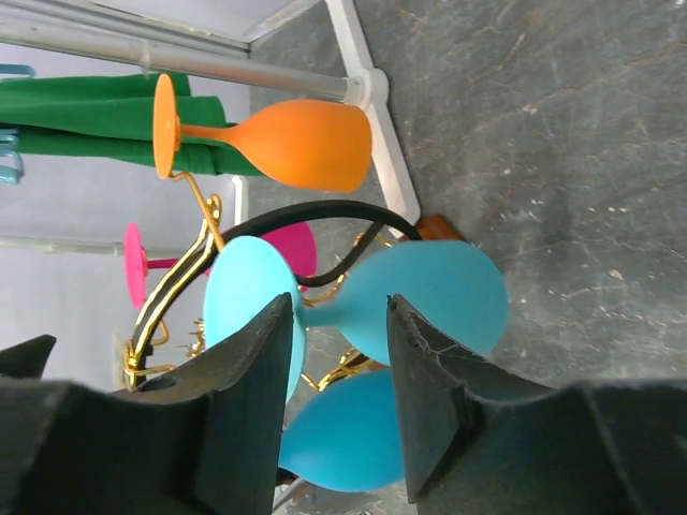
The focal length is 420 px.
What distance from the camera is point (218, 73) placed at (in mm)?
406

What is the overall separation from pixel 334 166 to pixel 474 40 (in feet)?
0.611

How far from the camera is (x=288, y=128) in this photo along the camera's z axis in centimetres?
33.3

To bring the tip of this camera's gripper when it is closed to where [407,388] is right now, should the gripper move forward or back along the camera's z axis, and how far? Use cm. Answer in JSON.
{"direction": "back", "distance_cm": 4.8}

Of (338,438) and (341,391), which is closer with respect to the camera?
(338,438)

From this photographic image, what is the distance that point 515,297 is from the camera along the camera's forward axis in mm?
362

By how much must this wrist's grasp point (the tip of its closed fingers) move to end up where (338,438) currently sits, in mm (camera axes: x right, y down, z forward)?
(-1, 101, 125)

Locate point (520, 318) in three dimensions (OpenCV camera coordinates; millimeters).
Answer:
(152, 51, 359)

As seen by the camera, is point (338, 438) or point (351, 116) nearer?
point (338, 438)

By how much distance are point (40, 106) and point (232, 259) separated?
35.2cm

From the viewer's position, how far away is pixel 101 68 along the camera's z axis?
0.752 m

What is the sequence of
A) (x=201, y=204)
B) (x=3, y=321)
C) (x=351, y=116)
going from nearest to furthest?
(x=201, y=204) < (x=351, y=116) < (x=3, y=321)

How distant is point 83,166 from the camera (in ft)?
2.481

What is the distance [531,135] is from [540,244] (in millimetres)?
90

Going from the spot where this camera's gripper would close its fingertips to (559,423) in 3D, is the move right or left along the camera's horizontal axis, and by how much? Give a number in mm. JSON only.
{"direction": "right", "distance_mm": 21}

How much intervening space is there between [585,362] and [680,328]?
2.66 inches

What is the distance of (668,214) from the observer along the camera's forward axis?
26.8 cm

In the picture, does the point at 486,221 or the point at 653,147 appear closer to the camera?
the point at 653,147

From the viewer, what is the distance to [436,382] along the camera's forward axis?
0.075 metres

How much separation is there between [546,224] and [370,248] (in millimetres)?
229

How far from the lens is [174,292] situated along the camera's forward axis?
26.6 cm

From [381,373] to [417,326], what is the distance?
0.224m

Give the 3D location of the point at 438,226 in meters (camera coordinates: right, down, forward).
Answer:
(0.095, -0.032, 0.421)

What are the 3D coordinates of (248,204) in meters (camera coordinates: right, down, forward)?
(-0.197, -0.113, 0.870)

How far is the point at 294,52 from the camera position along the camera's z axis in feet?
2.229

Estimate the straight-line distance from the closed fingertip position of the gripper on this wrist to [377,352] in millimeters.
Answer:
69

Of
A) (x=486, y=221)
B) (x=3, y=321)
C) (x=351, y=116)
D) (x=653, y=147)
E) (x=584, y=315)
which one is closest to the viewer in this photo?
(x=653, y=147)
